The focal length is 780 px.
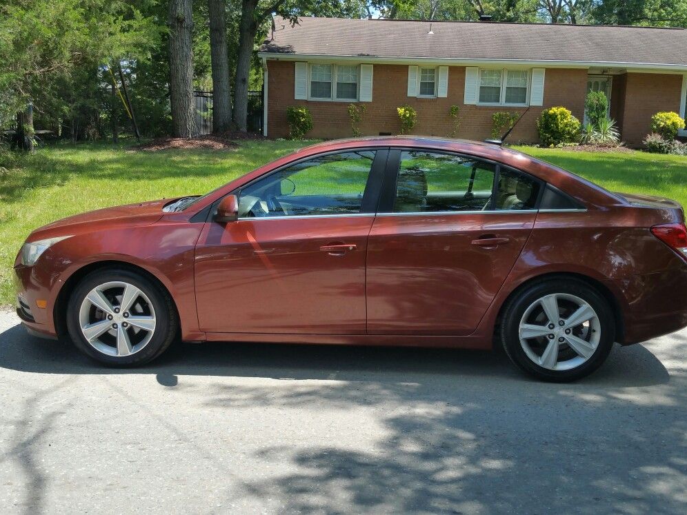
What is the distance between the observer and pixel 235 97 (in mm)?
26213

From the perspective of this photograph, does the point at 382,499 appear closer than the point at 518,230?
Yes

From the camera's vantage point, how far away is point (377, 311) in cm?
539

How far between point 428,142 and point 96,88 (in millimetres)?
20328

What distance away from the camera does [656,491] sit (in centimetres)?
387

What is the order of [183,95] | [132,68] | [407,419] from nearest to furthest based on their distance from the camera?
[407,419]
[183,95]
[132,68]

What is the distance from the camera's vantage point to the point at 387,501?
374 centimetres

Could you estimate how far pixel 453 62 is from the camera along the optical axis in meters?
26.8

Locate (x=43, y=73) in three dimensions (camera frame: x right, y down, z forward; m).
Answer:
(-5.24, -3.22, 13.76)

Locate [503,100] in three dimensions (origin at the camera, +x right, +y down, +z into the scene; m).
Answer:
(5.67, -5.58, 27.60)

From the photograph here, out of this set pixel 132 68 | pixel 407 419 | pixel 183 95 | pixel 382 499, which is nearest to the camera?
pixel 382 499

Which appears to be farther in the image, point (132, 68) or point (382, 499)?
point (132, 68)

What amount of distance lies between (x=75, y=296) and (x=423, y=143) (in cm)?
272

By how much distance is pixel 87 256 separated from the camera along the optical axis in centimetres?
549

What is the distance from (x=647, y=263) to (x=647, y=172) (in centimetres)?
1222

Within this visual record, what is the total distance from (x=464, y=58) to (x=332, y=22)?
6276mm

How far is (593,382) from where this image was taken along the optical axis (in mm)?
5488

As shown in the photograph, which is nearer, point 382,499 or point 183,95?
point 382,499

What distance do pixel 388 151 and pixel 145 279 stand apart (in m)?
1.95

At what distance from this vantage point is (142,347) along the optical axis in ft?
18.3

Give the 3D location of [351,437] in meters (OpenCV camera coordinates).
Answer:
(0.05, 1.03, 4.48)

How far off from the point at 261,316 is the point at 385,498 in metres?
2.02

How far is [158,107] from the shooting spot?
26.8 meters
